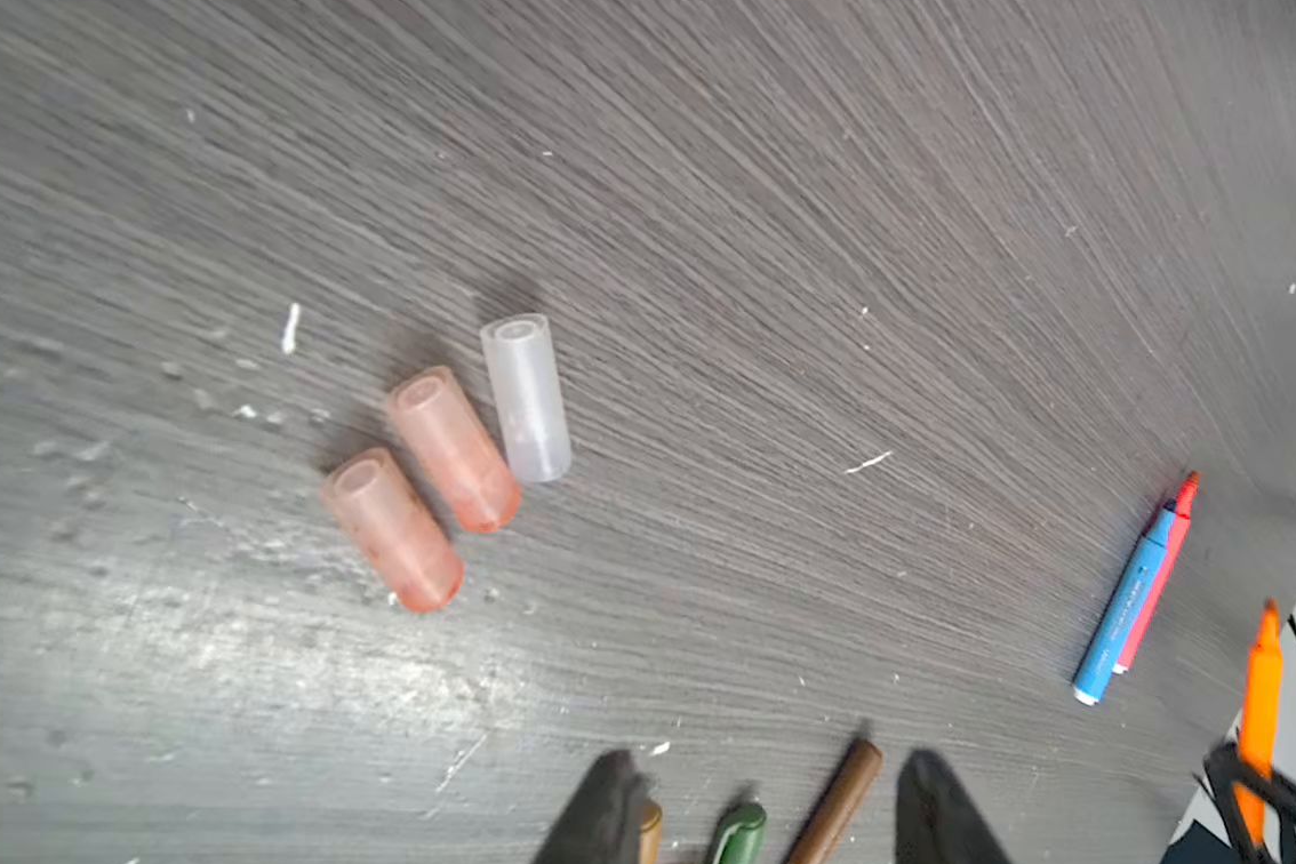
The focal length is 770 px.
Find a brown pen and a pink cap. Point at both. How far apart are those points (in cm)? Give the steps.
Brown pen: pixel (861, 768), depth ≈ 32.5 cm
Pink cap: pixel (373, 501), depth ≈ 16.3 cm
Offset in the image plane ≈ 18.3 cm
Depth offset = 32.5 - 16.3 = 16.2 cm
Straight-line distance = √(offset in the image plane² + depth offset²) = √(18.3² + 16.2²) = 24.4 cm
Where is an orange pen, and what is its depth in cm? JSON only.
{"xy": [1249, 806], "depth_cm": 40.3}
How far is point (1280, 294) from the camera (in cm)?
46.8
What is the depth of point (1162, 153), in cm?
33.7
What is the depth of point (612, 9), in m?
0.176
